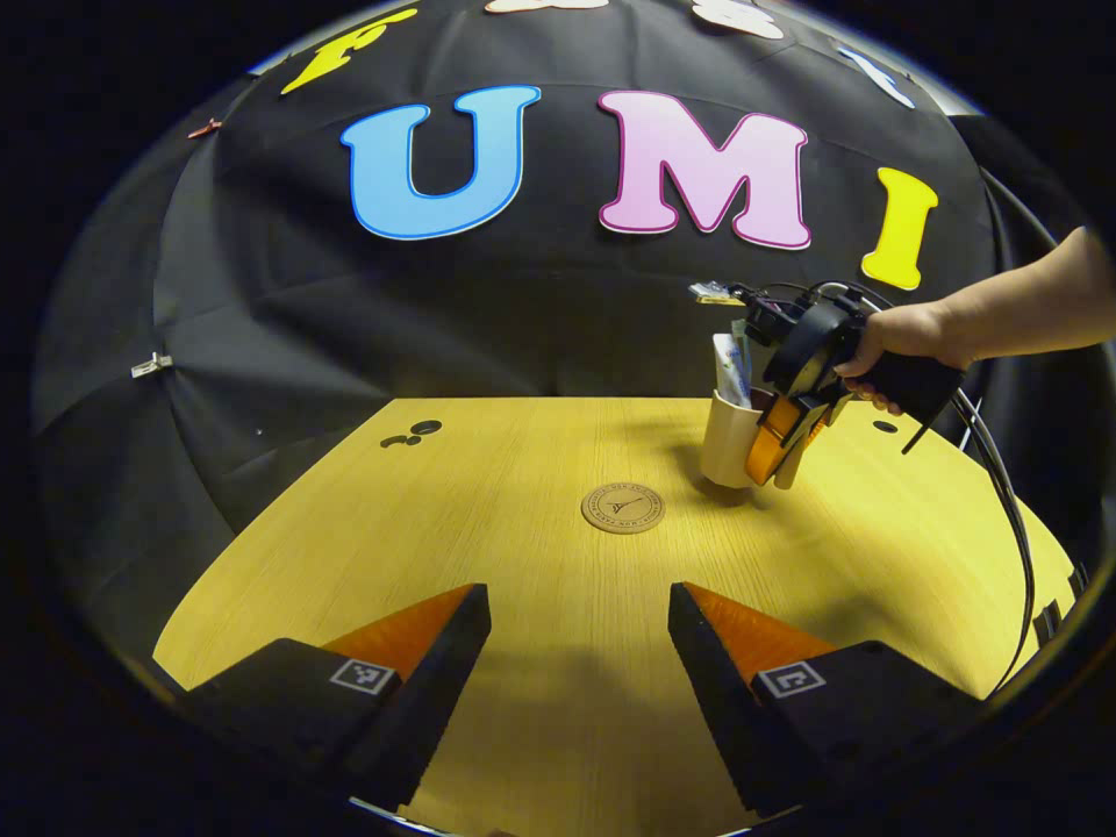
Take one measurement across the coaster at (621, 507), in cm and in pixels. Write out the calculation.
Physical span ≈ 8.6 cm
Edges: (581, 511), (665, 505)
Span in pixels = √((665 - 581)² + (511 - 505)²) = 84 px
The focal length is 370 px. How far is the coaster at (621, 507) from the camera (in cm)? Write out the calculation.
Distance from the camera = focal length · physical span / span in pixels = 370 · 8.6 / 84 = 37.9 cm
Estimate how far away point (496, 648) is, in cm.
21.7
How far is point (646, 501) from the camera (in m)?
0.379
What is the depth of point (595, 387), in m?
0.661
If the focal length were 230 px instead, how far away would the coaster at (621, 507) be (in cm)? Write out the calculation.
Distance from the camera = focal length · physical span / span in pixels = 230 · 8.6 / 84 = 23.5 cm
